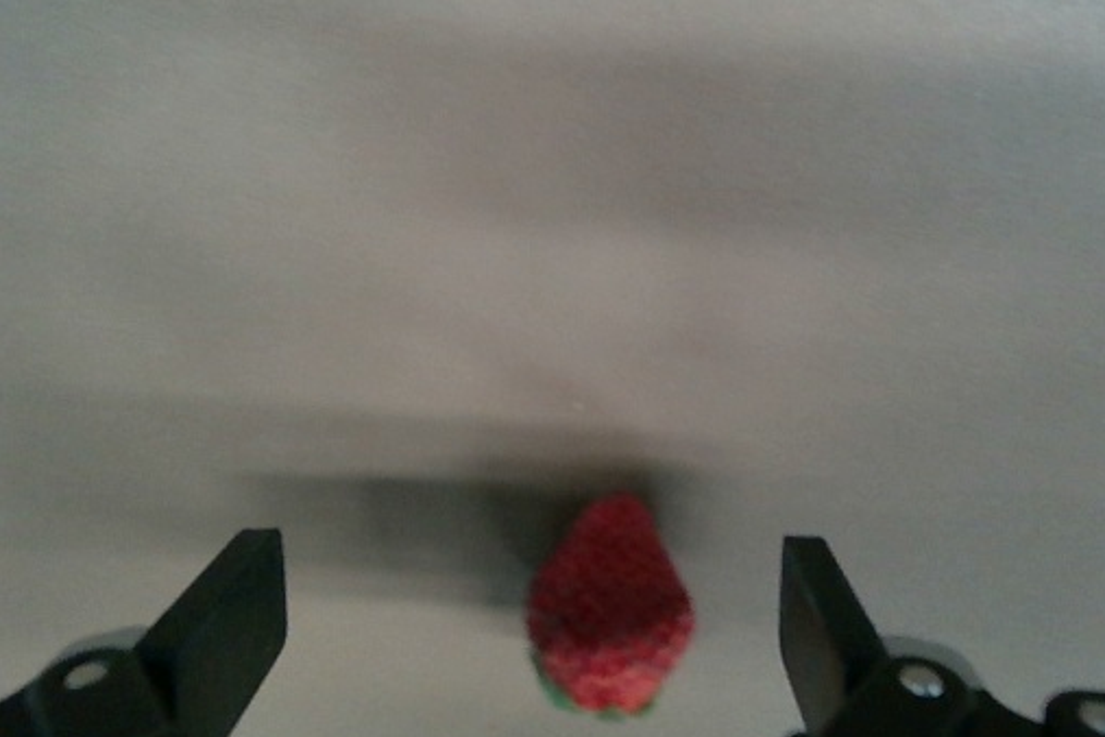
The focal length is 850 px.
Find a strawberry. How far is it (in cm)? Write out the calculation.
Pixel: (606, 600)
Opposite edges: (568, 536), (649, 708)
Apparent span = √((649 - 568)² + (708 - 536)²) = 190 px
Actual span ≈ 3.3 cm
Distance = focal length × actual span / apparent span = 850 × 3.3 / 190 = 14.8 cm
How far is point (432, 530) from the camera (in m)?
0.167
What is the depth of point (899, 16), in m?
0.138
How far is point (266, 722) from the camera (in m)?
0.181
